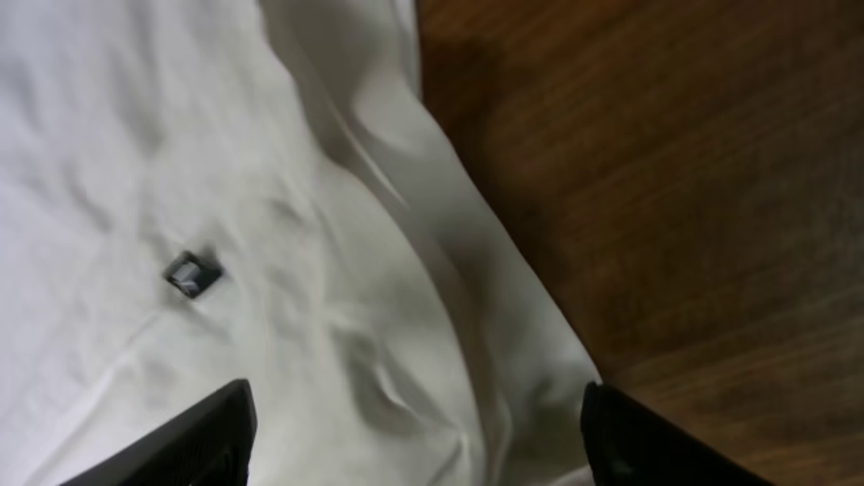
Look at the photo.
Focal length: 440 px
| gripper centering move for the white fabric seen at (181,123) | Left 7.9 cm, then up 4.8 cm. |
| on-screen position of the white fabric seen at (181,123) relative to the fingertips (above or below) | Above. |
